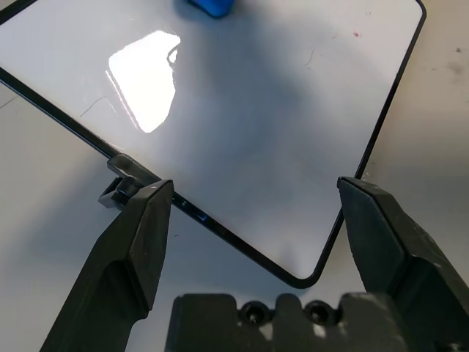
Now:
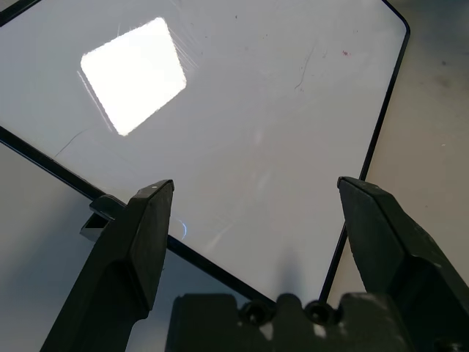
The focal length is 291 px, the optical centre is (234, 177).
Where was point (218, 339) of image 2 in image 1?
on the gripper
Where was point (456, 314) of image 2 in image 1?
on the gripper
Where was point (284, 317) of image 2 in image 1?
on the gripper
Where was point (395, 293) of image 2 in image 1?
on the gripper
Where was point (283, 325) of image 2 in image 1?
on the gripper
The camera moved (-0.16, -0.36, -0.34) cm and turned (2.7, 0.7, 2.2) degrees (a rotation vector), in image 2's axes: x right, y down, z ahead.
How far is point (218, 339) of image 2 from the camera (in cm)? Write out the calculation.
In image 1: it moves with the camera, so can't triangulate
Depth ≈ 5.7 cm
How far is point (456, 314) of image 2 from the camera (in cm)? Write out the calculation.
In image 1: it moves with the camera, so can't triangulate
Depth ≈ 6.5 cm
